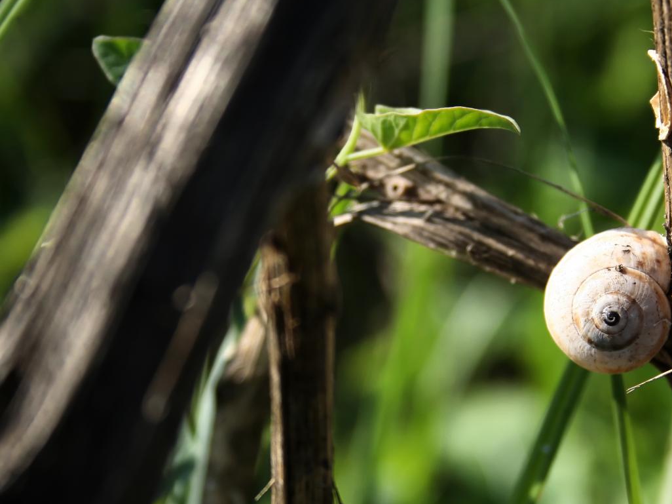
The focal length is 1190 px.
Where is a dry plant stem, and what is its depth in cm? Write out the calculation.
Position in the image: (455, 217)
Opposite edges: (351, 168), (557, 260)
Size in pixels = √((557 − 351)² + (260 − 168)²) = 226 px
Real size ≈ 2.6 cm
Distance from the camera = focal length × real size / size in pixels = 1190 × 2.6 / 226 = 13.7 cm
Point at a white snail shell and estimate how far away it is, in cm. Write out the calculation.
Position in the image: (611, 301)
Opposite edges: (587, 368), (634, 229)
Size in pixels = √((634 − 587)² + (368 − 229)²) = 147 px
Real size ≈ 1.7 cm
Distance from the camera = focal length × real size / size in pixels = 1190 × 1.7 / 147 = 13.8 cm
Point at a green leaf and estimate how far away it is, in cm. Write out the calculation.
Position in the image: (428, 123)
Opposite edges: (362, 126), (513, 119)
Size in pixels = √((513 − 362)² + (126 − 119)²) = 151 px
Real size ≈ 1.6 cm
Distance from the camera = focal length × real size / size in pixels = 1190 × 1.6 / 151 = 12.6 cm
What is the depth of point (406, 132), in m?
0.131
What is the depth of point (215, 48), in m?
0.096
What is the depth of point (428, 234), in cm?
13.8
